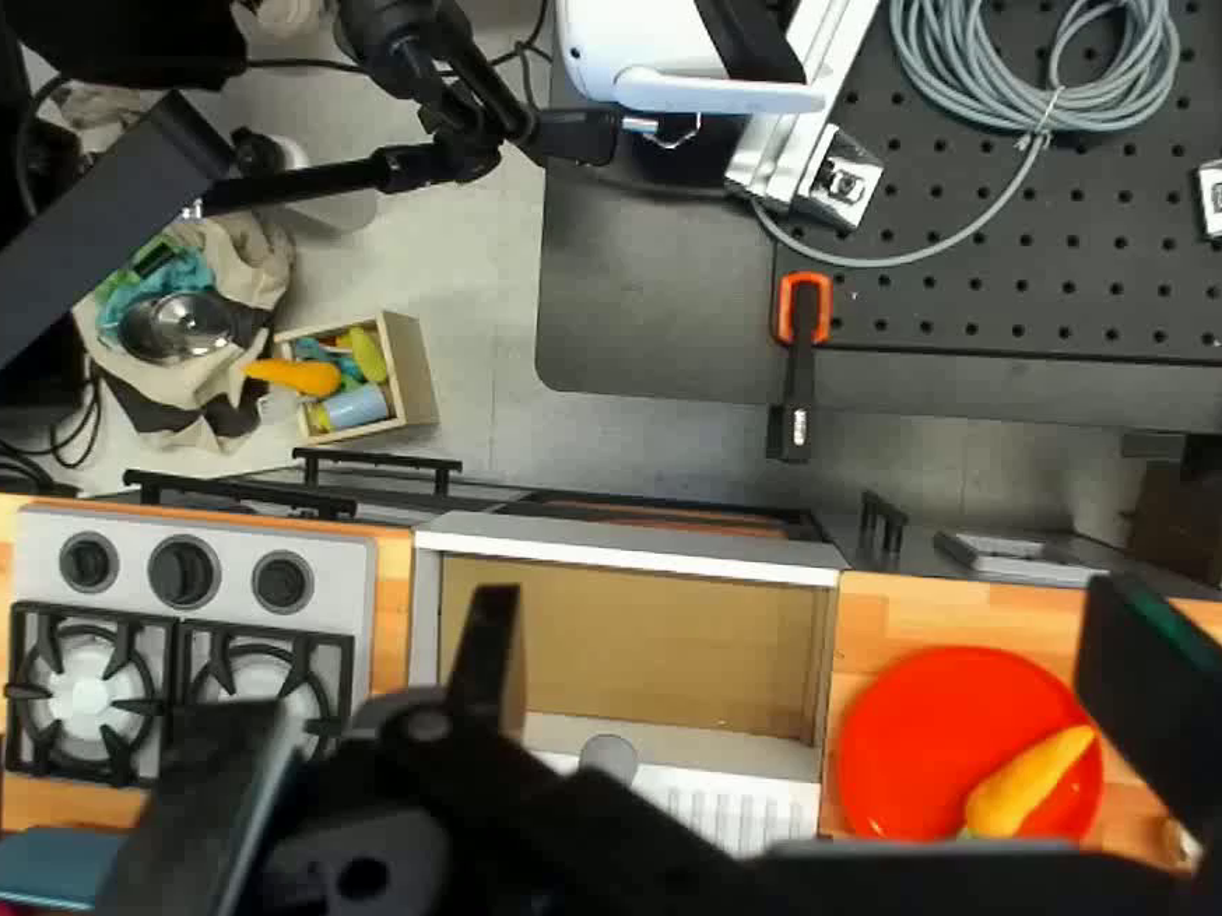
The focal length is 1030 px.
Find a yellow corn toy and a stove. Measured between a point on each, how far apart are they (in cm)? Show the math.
Yellow corn toy: at (1007, 795), depth ≈ 72.0 cm
Stove: at (88, 690), depth ≈ 83.2 cm
Gap in the image plane ≈ 70.6 cm
Depth gap = 83.2 - 72.0 = 11.2 cm
Straight-line distance = √(gap in the image plane² + depth gap²) = √(70.6² + 11.2²) = 71.5 cm
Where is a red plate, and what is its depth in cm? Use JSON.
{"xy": [964, 704], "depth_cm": 74.9}
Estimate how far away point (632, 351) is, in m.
0.771
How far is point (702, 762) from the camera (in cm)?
80.0
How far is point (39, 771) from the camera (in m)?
0.844
